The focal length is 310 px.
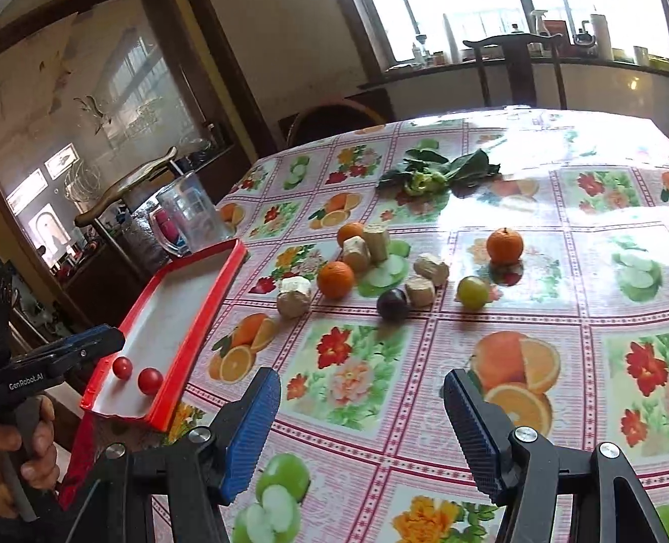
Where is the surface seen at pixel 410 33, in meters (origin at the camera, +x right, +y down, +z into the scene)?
(0.390, -1.367, 1.349)

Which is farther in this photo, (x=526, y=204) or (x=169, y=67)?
(x=169, y=67)

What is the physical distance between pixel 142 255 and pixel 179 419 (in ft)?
2.467

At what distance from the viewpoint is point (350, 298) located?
0.303m

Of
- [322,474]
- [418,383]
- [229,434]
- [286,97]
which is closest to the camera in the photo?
[229,434]

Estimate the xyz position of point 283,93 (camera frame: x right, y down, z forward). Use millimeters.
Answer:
(-349, -1154, 1766)

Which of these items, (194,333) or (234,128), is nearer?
(194,333)

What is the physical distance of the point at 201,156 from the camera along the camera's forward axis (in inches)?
59.41

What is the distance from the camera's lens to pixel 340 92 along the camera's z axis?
5.413ft

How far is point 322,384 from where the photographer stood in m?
0.234

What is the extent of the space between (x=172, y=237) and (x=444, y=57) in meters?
1.531

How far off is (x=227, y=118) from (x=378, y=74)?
0.895m

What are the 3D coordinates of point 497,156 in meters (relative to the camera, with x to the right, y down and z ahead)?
(0.230, -0.172, 0.385)

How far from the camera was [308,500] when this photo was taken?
0.161 m

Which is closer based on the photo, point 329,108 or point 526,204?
point 526,204

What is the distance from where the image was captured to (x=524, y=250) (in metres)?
0.257

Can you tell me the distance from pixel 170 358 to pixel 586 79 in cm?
176.5

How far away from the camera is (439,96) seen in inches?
54.14

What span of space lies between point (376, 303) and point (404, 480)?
0.147 m

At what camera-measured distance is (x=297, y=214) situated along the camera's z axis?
509 millimetres

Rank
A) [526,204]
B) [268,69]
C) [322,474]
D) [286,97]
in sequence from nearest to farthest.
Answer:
1. [322,474]
2. [526,204]
3. [268,69]
4. [286,97]

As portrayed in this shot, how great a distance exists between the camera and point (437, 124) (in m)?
0.491

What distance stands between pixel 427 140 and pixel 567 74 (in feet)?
3.943
